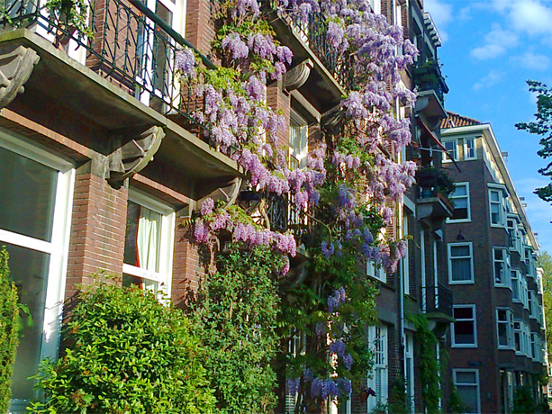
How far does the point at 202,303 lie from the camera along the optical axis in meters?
9.57

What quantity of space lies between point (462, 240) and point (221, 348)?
33091 mm

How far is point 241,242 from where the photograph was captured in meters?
10.4

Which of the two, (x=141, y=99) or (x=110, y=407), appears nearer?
(x=110, y=407)

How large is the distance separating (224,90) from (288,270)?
345 centimetres

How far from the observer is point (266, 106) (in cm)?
1106

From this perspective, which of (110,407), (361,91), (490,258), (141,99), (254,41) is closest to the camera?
(110,407)

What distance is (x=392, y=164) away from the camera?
15.6 meters

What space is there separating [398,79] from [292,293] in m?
6.46

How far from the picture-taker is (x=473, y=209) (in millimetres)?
41383

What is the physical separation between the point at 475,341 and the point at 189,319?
31.9m

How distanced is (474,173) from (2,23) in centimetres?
3800

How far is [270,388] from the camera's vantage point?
10403 mm

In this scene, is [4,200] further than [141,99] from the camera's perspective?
No

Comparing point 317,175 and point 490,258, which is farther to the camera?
point 490,258

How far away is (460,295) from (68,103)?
34.8 m

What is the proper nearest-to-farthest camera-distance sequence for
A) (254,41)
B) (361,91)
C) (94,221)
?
(94,221) < (254,41) < (361,91)

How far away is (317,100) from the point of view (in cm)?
1504

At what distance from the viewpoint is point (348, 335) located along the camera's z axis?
1317 centimetres

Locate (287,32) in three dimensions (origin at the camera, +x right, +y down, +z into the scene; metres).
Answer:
(0.22, -3.21, 12.45)

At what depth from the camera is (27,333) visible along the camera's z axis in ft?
24.1

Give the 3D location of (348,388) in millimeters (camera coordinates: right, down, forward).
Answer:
(1359, 3422, 12706)

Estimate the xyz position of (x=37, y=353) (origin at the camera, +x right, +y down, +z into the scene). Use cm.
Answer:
(-261, 160, 747)
